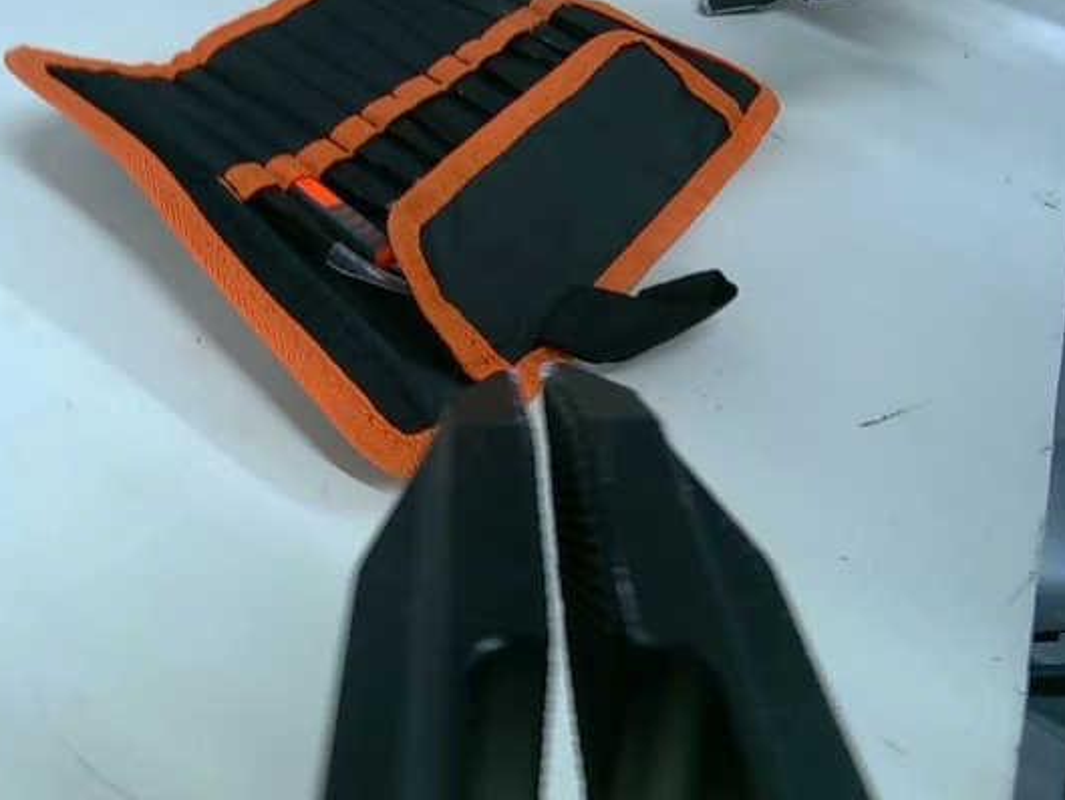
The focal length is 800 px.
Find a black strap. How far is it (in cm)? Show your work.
Pixel: (596, 325)
Edge pixels: (545, 331), (719, 309)
Size in the image = √((719 - 545)² + (331 - 309)²) = 175 px
Actual size ≈ 4.9 cm
Depth = focal length · actual size / size in the image = 800 · 4.9 / 175 = 22.4 cm
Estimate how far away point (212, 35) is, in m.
0.277
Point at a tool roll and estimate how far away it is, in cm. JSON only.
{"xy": [427, 164], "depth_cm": 24.9}
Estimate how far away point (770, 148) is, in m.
0.284
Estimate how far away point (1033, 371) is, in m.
0.229
